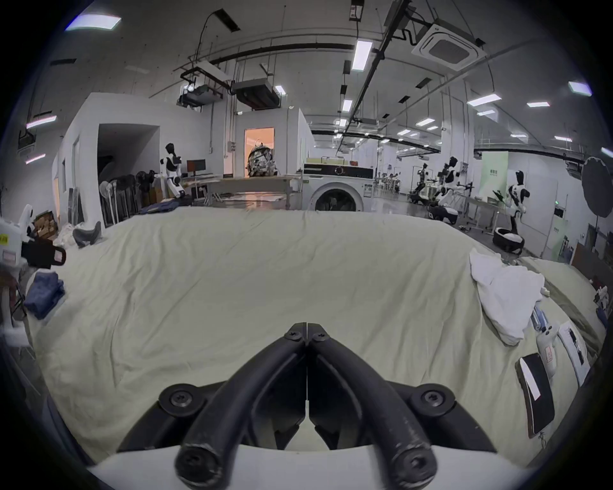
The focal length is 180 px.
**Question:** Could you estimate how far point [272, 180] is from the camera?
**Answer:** 131 cm

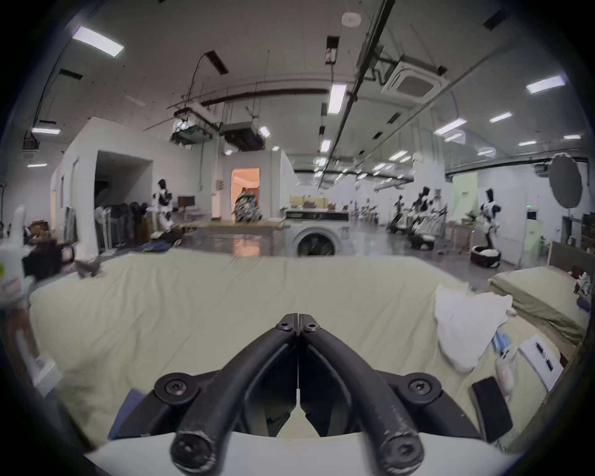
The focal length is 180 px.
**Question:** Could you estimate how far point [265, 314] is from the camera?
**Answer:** 47 cm

